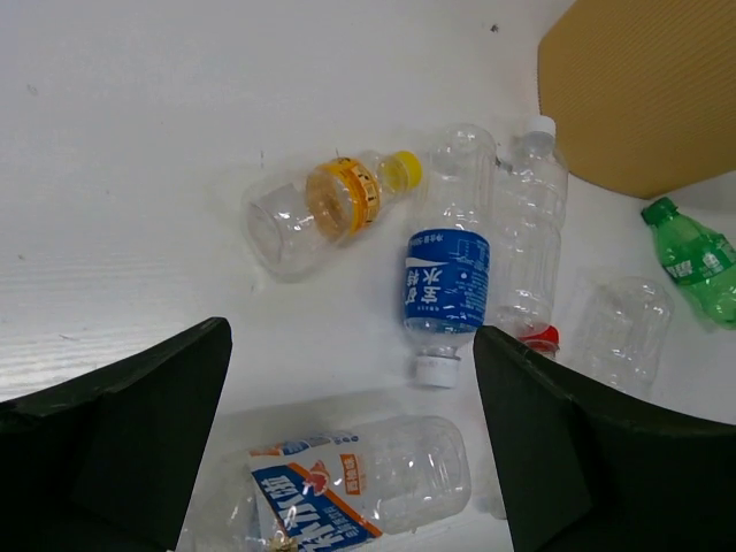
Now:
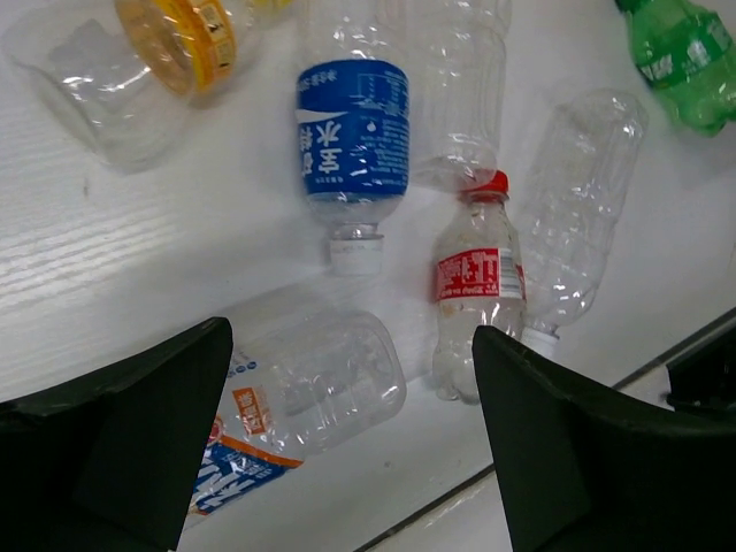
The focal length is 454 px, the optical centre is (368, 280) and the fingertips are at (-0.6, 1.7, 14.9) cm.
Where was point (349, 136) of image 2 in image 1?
[447, 279]
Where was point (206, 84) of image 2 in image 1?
[355, 231]
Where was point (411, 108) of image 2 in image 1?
[490, 268]
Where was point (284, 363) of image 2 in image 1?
[379, 442]
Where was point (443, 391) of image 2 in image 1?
[497, 512]
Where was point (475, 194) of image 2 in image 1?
[531, 342]
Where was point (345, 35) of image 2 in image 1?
[451, 213]
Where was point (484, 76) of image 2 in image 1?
[544, 254]
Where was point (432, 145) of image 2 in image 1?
[502, 297]
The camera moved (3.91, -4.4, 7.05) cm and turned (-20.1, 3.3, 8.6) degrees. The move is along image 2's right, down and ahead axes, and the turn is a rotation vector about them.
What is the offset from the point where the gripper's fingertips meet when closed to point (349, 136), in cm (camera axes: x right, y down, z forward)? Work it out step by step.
Same point in image 1: (447, 279)
Lens distortion: small
With the camera's turn undone = (447, 279) rotated by (20.1, -3.3, -8.6) degrees = (411, 103)
Disparity in x = 411 − 349 = 62 px
Pixels from centre = 411 − 368 = 43 px
Depth = (focal length × move right − pixels from centre × move ahead) ÷ disparity = (454 × 3.91 − 43 × 7.05) ÷ 62 = (1775.14 − 303.15) ÷ 62 = 1471.99 ÷ 62 = 23.7 cm
Right of the camera = (x − centre x) × depth ÷ focal length = (349 − 368) × 23.7 ÷ 454 = -1.0 cm
Down from the camera = (y − centre y) × depth ÷ focal length = (136 − 280) × 23.7 ÷ 454 = -7.5 cm
From the fingertips = (right, down, depth) − fingertips = (-1.0, -7.5, 23.7) − (-0.6, 1.7, 14.9) = (-0.4, -9.2, 8.8) cm
Between the fingers? no
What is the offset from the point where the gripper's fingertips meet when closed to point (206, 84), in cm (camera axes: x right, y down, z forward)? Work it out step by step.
Same point in image 1: (355, 231)
Lens distortion: small
With the camera's turn undone = (355, 231) rotated by (20.1, -3.3, -8.6) degrees = (305, 61)
Disparity in x = 305 − 206 = 99 px
Pixels from centre = 305 − 368 = -63 px
Depth = (focal length × move right − pixels from centre × move ahead) ÷ disparity = (454 × 3.91 − (-63) × 7.05) ÷ 99 = (1775.14 − (-444.15)) ÷ 99 = 2219.29 ÷ 99 = 22.4 cm
Right of the camera ≈ -8.1 cm
Down from the camera ≈ -9.8 cm
From the fingertips = (right, down, depth) − fingertips = (-8.1, -9.8, 22.4) − (-0.6, 1.7, 14.9) = (-7.5, -11.5, 7.5) cm
Between the fingers? no
